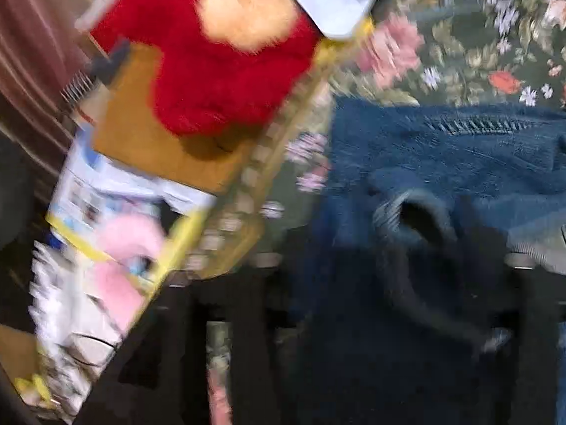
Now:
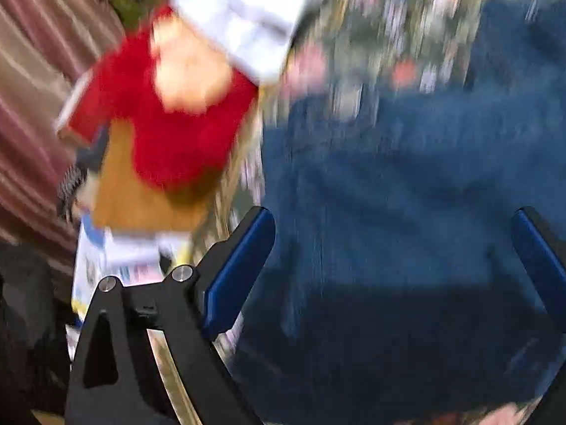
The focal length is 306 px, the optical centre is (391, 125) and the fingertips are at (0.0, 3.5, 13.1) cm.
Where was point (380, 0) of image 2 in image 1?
out of view
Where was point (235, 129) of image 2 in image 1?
[289, 84]
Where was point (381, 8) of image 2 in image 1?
out of view
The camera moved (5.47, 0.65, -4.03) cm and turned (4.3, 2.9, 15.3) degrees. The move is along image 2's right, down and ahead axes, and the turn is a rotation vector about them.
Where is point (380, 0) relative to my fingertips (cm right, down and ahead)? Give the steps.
Match in image 1: out of view, so can't triangulate
Estimated depth ≈ 32.9 cm
Right of the camera ≈ -1.3 cm
Down from the camera ≈ -14.3 cm
Offset = (right, down, depth) - fingertips = (-1.3, -14.3, 32.9) - (0.0, 3.5, 13.1) = (-1.3, -17.8, 19.8) cm
Between the fingers? no
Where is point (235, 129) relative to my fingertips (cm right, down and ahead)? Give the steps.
Match in image 1: (289, 84)
Lens distortion: too large to triangulate
Estimated depth ≈ 30.0 cm
Right of the camera ≈ -16.9 cm
Down from the camera ≈ 0.4 cm
Offset = (right, down, depth) - fingertips = (-16.9, 0.4, 30.0) - (0.0, 3.5, 13.1) = (-16.9, -3.1, 16.9) cm
Between the fingers? no
